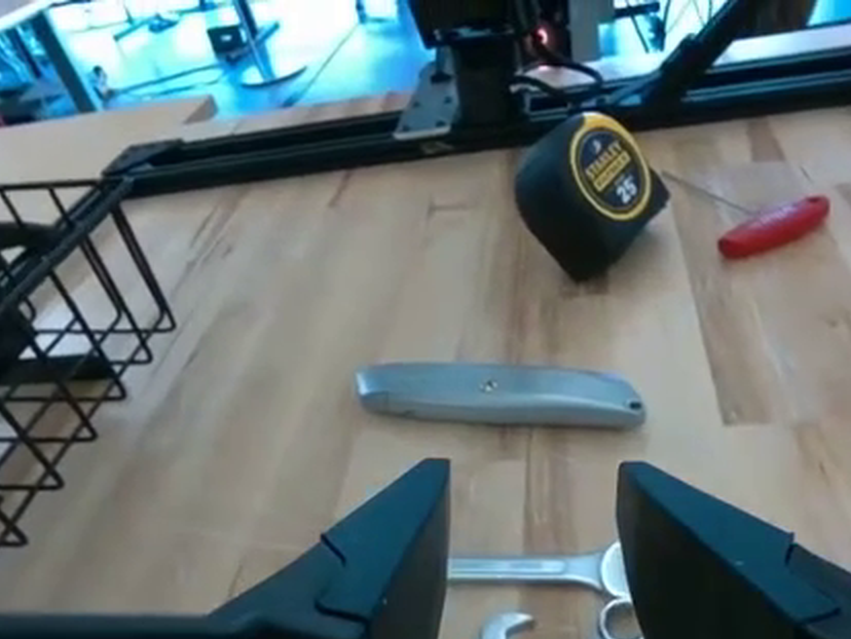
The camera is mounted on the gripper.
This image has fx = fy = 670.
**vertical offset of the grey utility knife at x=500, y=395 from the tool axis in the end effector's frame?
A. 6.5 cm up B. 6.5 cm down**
B.

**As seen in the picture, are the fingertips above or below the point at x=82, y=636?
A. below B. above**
B.

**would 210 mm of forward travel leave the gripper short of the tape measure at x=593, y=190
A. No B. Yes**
B.

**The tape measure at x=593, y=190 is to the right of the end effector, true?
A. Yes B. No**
A.

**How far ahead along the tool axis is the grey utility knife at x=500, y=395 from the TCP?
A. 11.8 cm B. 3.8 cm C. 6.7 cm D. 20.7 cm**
D.

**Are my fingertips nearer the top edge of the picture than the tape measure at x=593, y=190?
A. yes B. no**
B.

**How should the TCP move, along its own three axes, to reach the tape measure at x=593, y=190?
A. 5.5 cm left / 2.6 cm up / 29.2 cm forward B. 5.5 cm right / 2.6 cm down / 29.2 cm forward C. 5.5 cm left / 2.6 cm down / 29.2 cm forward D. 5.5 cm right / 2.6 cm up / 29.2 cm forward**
D.

